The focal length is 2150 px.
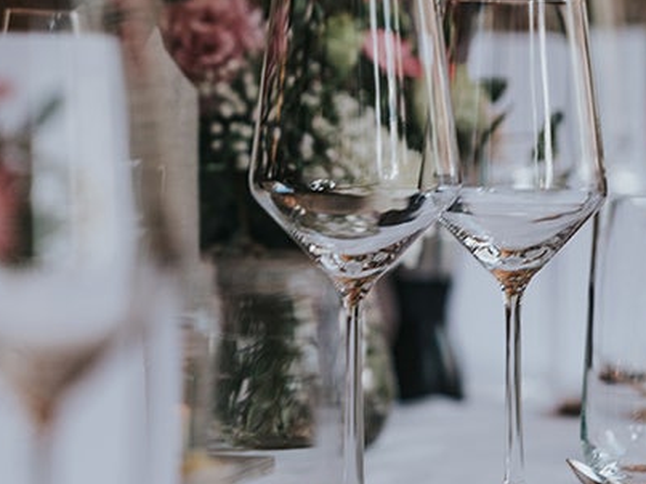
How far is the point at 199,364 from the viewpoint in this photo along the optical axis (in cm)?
114

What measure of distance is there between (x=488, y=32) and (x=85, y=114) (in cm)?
47

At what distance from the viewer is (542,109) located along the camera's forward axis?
3.77 ft

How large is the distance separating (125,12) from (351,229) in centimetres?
36

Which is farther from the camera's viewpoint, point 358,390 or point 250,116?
point 250,116

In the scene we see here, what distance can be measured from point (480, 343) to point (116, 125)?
100cm

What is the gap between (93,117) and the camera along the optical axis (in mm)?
726

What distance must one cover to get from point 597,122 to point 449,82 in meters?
0.10

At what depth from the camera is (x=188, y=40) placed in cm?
127

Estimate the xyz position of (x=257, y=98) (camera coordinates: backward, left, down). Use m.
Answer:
(-1.28, 0.04, -0.08)

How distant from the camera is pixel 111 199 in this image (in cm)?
72

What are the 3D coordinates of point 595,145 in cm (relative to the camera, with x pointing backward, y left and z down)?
(-114, -15, -5)

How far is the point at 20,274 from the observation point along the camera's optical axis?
71 cm

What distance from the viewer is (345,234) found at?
3.56ft

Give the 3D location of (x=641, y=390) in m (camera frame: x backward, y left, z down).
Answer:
(-1.11, -0.17, 0.08)

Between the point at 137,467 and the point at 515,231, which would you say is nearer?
the point at 137,467

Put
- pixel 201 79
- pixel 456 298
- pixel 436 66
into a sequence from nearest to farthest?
pixel 436 66, pixel 201 79, pixel 456 298

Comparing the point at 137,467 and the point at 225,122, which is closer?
the point at 137,467

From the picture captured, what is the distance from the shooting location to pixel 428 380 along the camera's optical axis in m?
1.56

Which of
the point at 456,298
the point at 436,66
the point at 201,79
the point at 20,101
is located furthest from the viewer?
the point at 456,298

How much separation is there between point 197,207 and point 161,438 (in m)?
0.37

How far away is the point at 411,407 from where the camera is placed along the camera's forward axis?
1.53m

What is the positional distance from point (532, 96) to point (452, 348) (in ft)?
1.44
